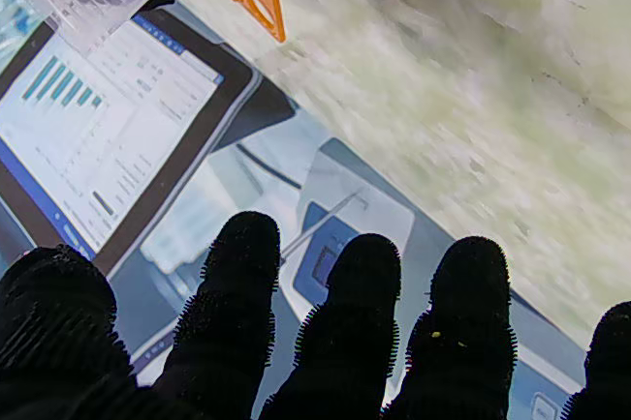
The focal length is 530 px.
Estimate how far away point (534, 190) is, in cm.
27.4
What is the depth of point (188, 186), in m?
0.700
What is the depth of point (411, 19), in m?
0.251
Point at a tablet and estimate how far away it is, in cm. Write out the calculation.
Location: (88, 133)
Edges: (20, 224), (175, 17)
Size in pixels = √((175 − 20)² + (224 − 17)²) = 259 px
Actual size ≈ 38.3 cm
Depth = focal length × actual size / size in pixels = 530 × 38.3 / 259 = 78.4 cm
